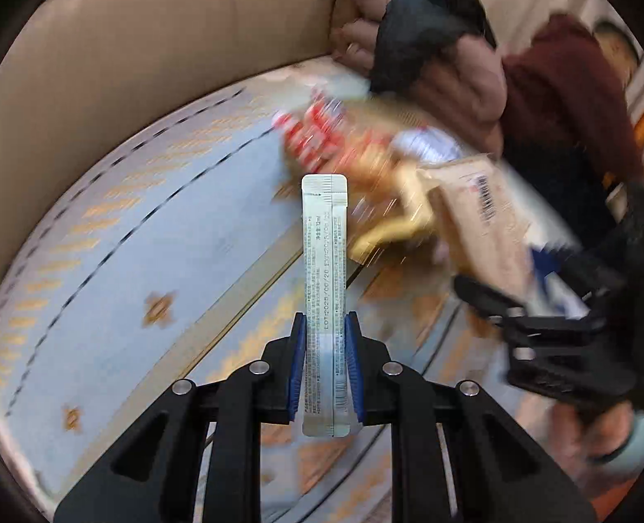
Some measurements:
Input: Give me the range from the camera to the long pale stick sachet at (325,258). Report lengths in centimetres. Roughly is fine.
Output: 12 centimetres
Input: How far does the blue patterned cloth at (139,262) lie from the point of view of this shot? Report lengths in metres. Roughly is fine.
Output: 0.24 metres
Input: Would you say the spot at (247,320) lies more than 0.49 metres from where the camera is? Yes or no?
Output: no
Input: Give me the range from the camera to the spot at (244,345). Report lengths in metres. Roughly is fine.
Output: 0.23 metres
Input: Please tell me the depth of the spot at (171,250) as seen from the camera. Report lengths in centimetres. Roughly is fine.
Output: 26 centimetres
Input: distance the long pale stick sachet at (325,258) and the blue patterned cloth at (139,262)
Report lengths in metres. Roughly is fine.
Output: 0.25 metres
